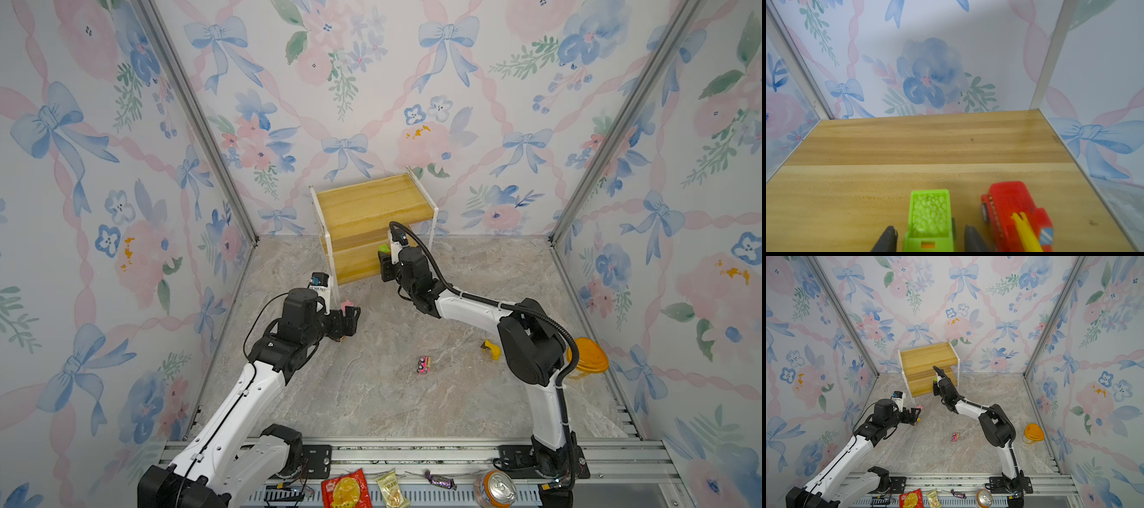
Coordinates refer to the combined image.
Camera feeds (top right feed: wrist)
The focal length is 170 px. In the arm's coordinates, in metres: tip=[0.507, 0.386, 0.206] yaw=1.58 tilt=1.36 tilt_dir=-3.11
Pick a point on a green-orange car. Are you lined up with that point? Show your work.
Green-orange car: pixel (930, 249)
Going straight down, the gripper lands at: (927, 235)
Error right in the picture ≈ 0.002 m
Error up in the picture ≈ -0.009 m
Picture right, in the arm's axes = (cos(yaw), sin(yaw)) = (cos(1.58), sin(1.58)) = (-0.009, 1.000)
Picture up, in the arm's axes = (-sin(yaw), cos(yaw)) = (-1.000, -0.009)
Move = error right · picture right + error up · picture up = 0.002 · (-0.009, 1.000) + (-0.009) · (-1.000, -0.009) = (0.009, 0.002) m
Target = tip + move = (0.507, 0.386) + (0.009, 0.002) = (0.516, 0.388) m
Length of the move = √(0.009² + 0.002²) = 0.009 m
Lined up (within 0.02 m)? 0.009 < 0.02, so yes
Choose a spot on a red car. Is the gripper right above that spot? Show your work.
Red car: pixel (1015, 218)
Going straight down, the gripper lands at: (927, 235)
Error right in the picture ≈ 0.049 m
Error up in the picture ≈ 0.005 m
Picture right, in the arm's axes = (cos(yaw), sin(yaw)) = (cos(1.58), sin(1.58)) = (-0.009, 1.000)
Picture up, in the arm's axes = (-sin(yaw), cos(yaw)) = (-1.000, -0.009)
Move = error right · picture right + error up · picture up = 0.049 · (-0.009, 1.000) + 0.005 · (-1.000, -0.009) = (-0.005, 0.049) m
Target = tip + move = (0.507, 0.386) + (-0.005, 0.049) = (0.502, 0.435) m
Length of the move = √((-0.005)² + 0.049²) = 0.049 m
Lined up (within 0.02 m)? 0.049 ≥ 0.02, so no
